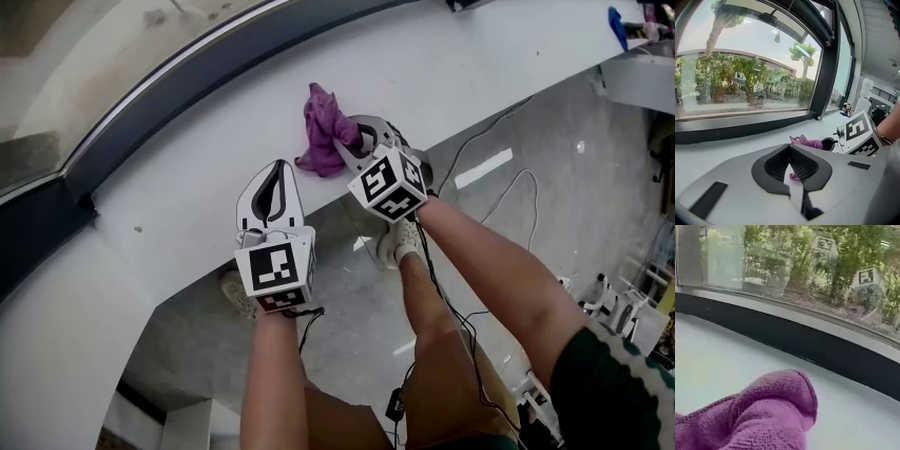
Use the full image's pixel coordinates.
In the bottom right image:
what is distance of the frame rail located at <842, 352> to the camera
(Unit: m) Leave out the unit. 0.213
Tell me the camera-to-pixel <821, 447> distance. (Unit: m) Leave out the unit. 0.121
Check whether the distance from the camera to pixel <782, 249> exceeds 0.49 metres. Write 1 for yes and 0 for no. 0
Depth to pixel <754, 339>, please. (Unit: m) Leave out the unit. 0.275
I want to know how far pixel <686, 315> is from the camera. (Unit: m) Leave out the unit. 0.344
